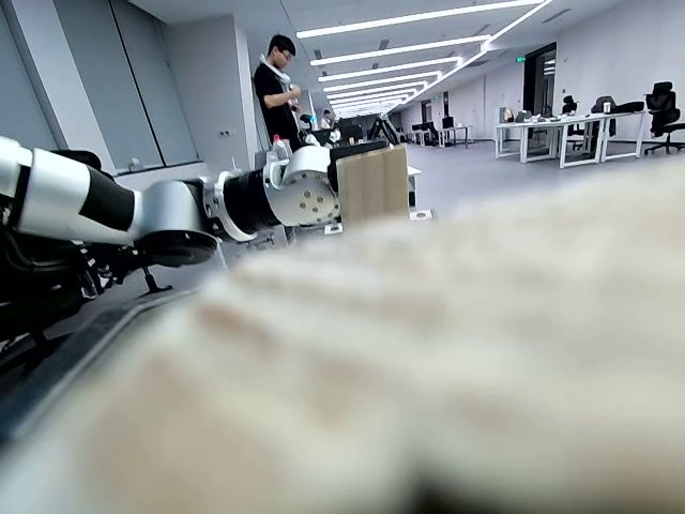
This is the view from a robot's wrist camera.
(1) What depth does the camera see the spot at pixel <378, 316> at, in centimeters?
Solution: ~8 cm
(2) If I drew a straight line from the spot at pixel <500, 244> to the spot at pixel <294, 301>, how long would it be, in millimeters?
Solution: ~66 mm
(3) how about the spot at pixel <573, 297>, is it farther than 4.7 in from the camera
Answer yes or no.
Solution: no
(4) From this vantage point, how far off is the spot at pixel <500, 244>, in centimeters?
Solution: ~10 cm
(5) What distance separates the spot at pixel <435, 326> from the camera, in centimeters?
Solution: ~7 cm
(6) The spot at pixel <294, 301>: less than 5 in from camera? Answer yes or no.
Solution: yes
